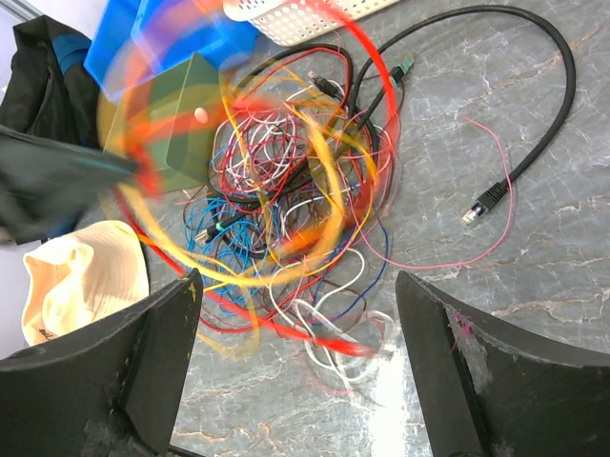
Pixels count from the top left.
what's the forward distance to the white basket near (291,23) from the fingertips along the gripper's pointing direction 16.0 in
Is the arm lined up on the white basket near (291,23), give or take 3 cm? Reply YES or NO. NO
